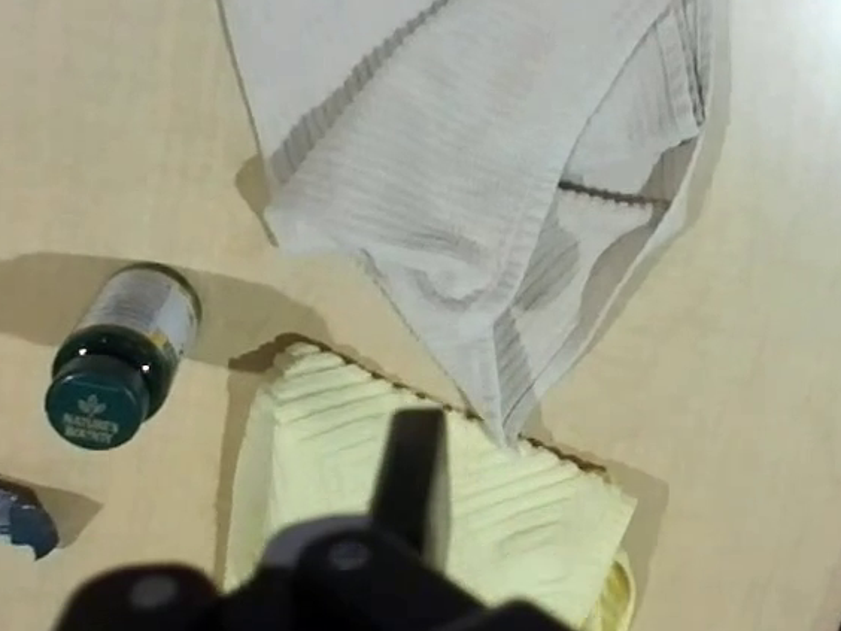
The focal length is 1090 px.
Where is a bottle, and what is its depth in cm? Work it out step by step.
Pixel: (117, 360)
Edges: (72, 331), (172, 381)
Apparent size = sqrt((172 - 72)^2 + (381 - 331)^2) = 112 px
True size ≈ 4.7 cm
Distance = focal length * true size / apparent size = 1090 * 4.7 / 112 = 45.7 cm
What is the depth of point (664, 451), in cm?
62.6
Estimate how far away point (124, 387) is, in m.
0.461
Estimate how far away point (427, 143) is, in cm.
50.8
